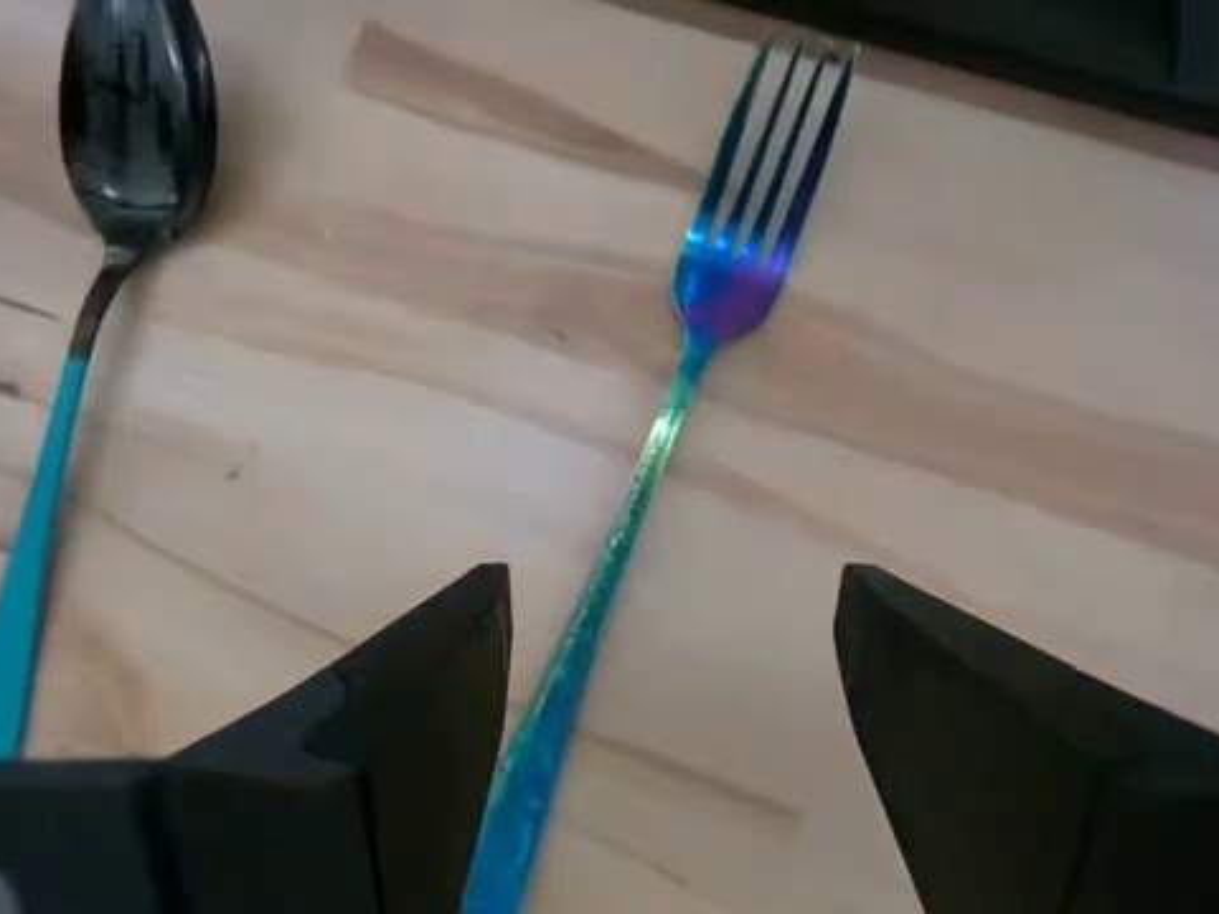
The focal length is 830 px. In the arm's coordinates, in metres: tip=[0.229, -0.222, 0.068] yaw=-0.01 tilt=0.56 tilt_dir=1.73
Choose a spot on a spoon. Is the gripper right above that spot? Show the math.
Spoon: pixel (135, 72)
Where the gripper would land: (680, 608)
Error right in the picture ≈ -0.120 m
Error up in the picture ≈ 0.120 m
Picture right, in the arm's axes = (cos(yaw), sin(yaw)) = (cos(-0.01), sin(-0.01)) = (1.000, -0.010)
Picture up, in the arm's axes = (-sin(yaw), cos(yaw)) = (0.010, 1.000)
Move = error right * picture right + error up * picture up = -0.120 * (1.000, -0.010) + 0.120 * (0.010, 1.000) = (-0.119, 0.121) m
Target = tip + move = (0.229, -0.222) + (-0.119, 0.121) = (0.110, -0.101) m
Length of the move = sqrt((-0.119)^2 + 0.121^2) = 0.170 m
Lined up (within 0.02 m)? 0.170 >= 0.02, so no
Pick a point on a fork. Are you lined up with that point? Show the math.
Fork: pixel (732, 265)
Where the gripper would land: (680, 608)
Error right in the picture ≈ 0.013 m
Error up in the picture ≈ 0.077 m
Picture right, in the arm's axes = (cos(yaw), sin(yaw)) = (cos(-0.01), sin(-0.01)) = (1.000, -0.010)
Picture up, in the arm's axes = (-sin(yaw), cos(yaw)) = (0.010, 1.000)
Move = error right * picture right + error up * picture up = 0.013 * (1.000, -0.010) + 0.077 * (0.010, 1.000) = (0.014, 0.077) m
Target = tip + move = (0.229, -0.222) + (0.014, 0.077) = (0.243, -0.145) m
Length of the move = sqrt(0.014^2 + 0.077^2) = 0.078 m
Lined up (within 0.02 m)? 0.078 >= 0.02, so no
